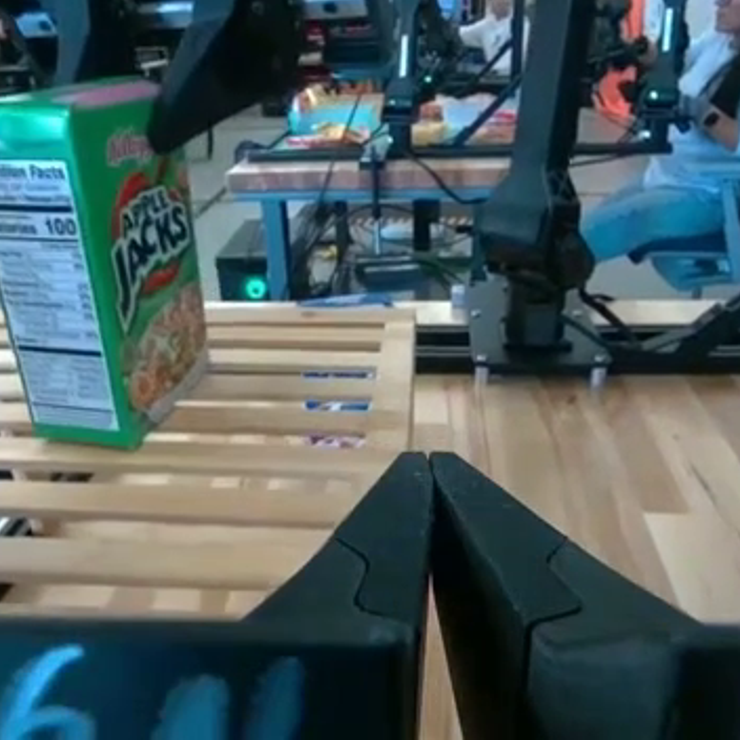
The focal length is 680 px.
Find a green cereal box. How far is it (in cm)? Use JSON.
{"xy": [80, 196], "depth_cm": 21.9}
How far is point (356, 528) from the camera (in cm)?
7.6
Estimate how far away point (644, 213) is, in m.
2.103
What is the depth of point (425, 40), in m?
1.729
